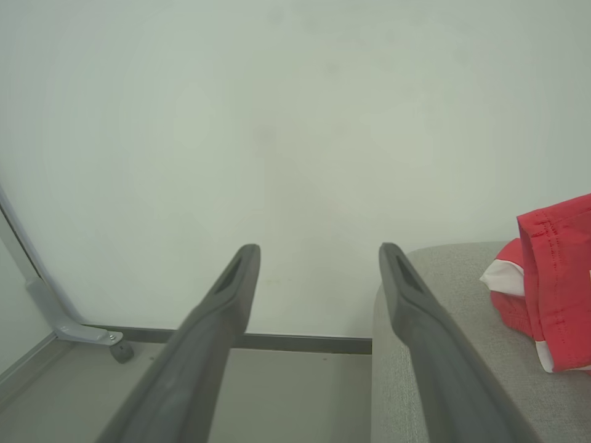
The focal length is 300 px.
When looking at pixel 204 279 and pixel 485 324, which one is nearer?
pixel 485 324

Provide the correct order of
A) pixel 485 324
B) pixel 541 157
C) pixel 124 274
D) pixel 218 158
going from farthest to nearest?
pixel 124 274
pixel 218 158
pixel 541 157
pixel 485 324

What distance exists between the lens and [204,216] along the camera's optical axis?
65.4cm

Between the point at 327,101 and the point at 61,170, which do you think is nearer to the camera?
the point at 327,101

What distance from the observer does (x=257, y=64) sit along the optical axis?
0.502 meters

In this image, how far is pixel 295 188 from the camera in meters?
0.572

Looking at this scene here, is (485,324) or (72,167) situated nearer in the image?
(485,324)

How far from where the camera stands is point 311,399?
624 millimetres

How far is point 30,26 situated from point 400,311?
2.610 feet

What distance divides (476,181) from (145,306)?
0.827 meters

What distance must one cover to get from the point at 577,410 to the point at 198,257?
0.674 metres

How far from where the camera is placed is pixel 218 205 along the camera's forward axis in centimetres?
63.3

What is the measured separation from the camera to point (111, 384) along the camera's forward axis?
0.762 metres

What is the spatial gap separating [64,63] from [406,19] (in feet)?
1.944

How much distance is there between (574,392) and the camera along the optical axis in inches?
7.96

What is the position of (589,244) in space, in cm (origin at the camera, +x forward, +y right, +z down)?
(20.0, 22.3, 1.6)

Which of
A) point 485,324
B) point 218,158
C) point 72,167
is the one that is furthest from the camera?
point 72,167

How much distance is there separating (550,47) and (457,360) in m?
0.517

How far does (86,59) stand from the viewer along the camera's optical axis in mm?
581

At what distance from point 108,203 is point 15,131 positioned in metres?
0.236

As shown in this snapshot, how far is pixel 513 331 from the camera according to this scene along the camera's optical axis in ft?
0.886

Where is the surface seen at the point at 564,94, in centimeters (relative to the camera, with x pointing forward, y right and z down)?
(39.2, 38.2, -18.4)

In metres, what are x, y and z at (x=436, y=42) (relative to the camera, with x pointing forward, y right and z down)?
(0.418, 0.197, -0.252)
